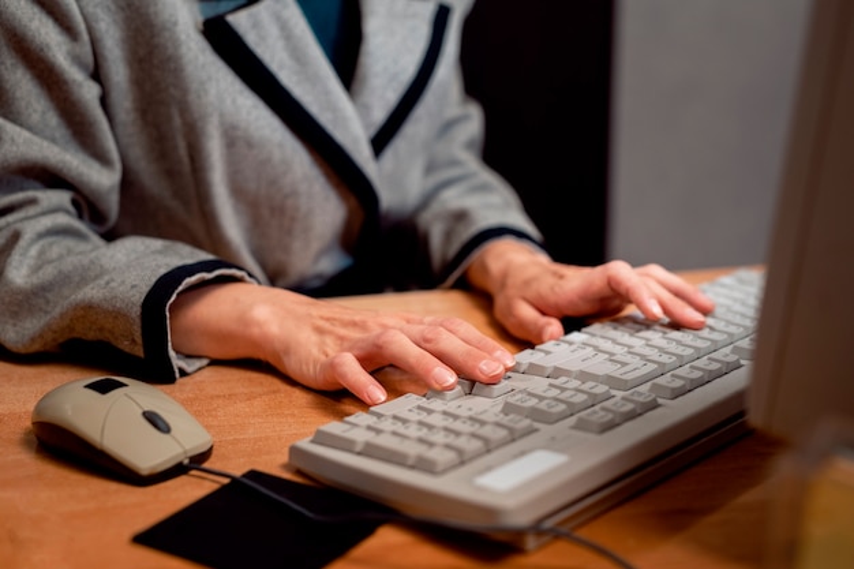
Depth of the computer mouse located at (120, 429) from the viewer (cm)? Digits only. 79.5
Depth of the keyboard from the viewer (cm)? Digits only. 79.5
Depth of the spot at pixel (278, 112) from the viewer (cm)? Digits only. 112.3
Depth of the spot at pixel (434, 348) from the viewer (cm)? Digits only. 89.9
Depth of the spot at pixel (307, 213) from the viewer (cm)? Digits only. 118.4
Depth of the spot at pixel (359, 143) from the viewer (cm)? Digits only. 116.9
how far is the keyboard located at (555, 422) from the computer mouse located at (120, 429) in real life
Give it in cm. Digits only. 24.5
